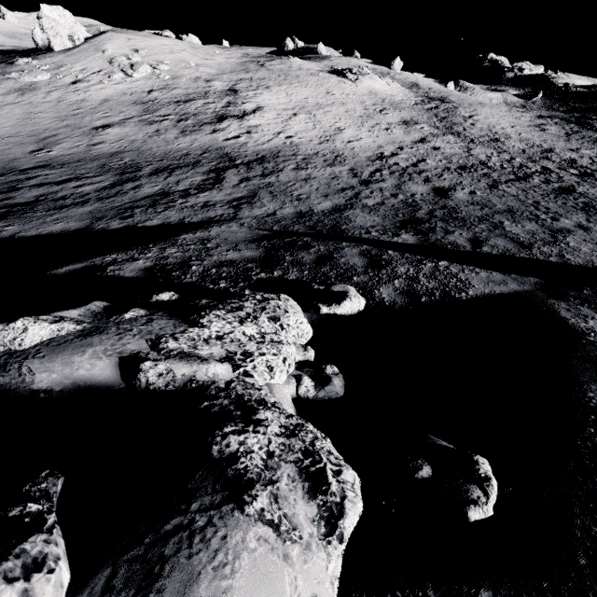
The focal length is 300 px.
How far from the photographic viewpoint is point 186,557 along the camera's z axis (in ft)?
3.03

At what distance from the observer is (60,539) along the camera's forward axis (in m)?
0.88

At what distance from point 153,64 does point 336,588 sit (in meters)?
36.0

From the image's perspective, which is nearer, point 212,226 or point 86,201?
point 212,226

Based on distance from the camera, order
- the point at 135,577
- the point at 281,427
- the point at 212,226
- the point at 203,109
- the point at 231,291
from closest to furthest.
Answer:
the point at 135,577 → the point at 281,427 → the point at 231,291 → the point at 212,226 → the point at 203,109

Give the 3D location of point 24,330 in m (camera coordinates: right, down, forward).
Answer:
(-1.93, 0.23, 2.10)

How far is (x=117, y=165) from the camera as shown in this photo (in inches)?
531

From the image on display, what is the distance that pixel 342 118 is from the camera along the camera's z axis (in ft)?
79.4

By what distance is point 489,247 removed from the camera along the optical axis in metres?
7.08

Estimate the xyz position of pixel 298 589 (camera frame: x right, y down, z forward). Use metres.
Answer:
(0.00, 0.93, 0.96)

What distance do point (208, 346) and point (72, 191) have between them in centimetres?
1221

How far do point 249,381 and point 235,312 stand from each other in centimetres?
98

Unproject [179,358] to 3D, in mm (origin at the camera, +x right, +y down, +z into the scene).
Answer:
(-864, 437, 2168)

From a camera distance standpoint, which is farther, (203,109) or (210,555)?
(203,109)

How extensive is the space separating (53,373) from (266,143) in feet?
60.8

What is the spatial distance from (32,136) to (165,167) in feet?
30.5

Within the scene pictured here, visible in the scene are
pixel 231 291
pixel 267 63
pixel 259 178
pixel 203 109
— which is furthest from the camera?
pixel 267 63

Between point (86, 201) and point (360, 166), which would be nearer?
point (86, 201)

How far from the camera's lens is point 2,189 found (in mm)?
10977

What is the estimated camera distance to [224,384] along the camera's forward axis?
2.04 meters

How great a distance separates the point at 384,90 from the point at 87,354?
43802 millimetres

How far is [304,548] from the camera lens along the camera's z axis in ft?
3.54

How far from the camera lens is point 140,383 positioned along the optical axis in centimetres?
193
